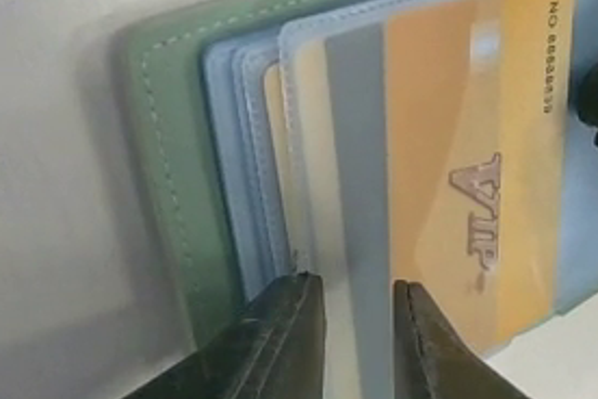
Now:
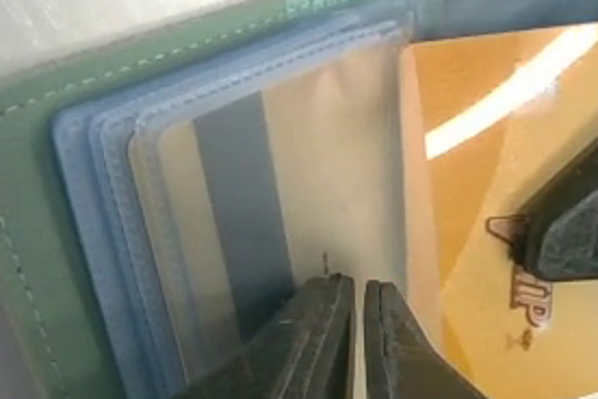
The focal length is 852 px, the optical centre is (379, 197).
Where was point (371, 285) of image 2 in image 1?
moved
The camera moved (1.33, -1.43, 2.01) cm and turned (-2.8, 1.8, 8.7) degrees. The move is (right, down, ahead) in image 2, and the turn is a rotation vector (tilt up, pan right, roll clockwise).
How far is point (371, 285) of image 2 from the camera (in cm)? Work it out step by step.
Match in image 1: it moved, so can't triangulate
Depth by eye ≈ 13.8 cm
